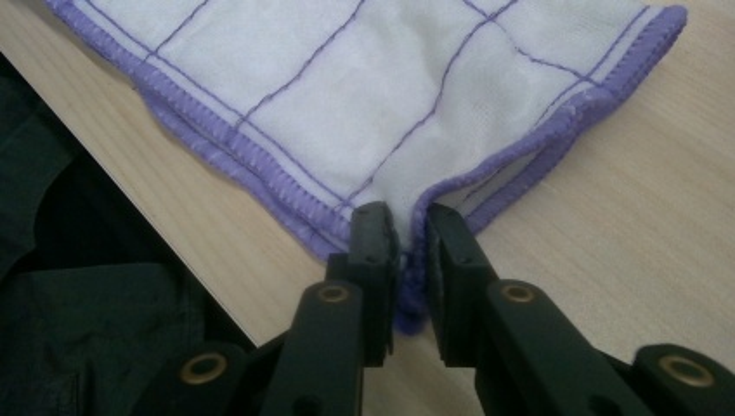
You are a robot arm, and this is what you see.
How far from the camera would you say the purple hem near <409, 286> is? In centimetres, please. about 9.2 cm
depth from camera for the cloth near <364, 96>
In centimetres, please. about 12.8 cm
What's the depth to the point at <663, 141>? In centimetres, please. about 11.9 cm
